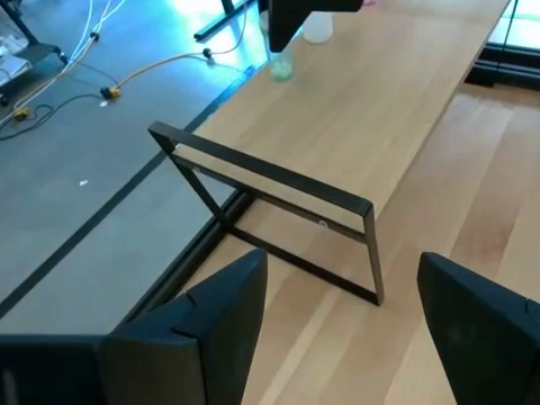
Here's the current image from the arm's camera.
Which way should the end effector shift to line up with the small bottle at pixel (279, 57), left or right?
Should be left.
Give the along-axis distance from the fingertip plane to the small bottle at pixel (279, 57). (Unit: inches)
Approx. 11.7 in.
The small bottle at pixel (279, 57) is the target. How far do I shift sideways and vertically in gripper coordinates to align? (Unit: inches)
Shift 1.7 in to the left and 2.8 in up.
